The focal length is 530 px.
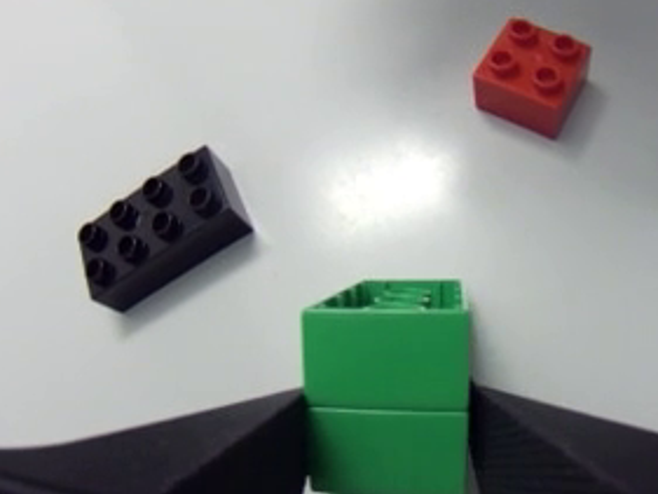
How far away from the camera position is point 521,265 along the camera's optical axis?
0.156 metres

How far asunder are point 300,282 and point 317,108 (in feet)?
0.228

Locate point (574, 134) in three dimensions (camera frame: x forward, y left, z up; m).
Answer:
(0.166, -0.083, 0.039)

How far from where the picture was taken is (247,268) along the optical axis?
185 mm

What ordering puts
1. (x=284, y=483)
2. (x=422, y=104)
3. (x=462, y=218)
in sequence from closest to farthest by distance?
(x=284, y=483) → (x=462, y=218) → (x=422, y=104)

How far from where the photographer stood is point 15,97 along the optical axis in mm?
282

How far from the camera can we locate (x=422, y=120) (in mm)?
185

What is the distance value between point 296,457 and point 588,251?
111mm

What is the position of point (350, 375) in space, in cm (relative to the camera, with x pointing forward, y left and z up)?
(9.7, -0.4, -2.4)

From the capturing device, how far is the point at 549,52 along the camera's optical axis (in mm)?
159

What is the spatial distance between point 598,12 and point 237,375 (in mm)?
195

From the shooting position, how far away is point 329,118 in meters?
0.198

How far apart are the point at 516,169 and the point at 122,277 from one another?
13.9cm

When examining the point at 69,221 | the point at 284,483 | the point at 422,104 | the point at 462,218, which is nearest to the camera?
the point at 284,483

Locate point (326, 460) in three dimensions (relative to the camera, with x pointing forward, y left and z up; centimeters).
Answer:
(9.8, 0.1, -4.1)

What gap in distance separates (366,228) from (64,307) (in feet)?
0.435

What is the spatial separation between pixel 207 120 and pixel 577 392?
174mm

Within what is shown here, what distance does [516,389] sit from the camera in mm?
143

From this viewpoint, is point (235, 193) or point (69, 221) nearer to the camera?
point (235, 193)

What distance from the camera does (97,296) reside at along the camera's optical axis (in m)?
0.179

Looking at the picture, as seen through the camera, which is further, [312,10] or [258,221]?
[312,10]

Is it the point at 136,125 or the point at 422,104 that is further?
the point at 136,125

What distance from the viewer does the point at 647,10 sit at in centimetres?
17.5
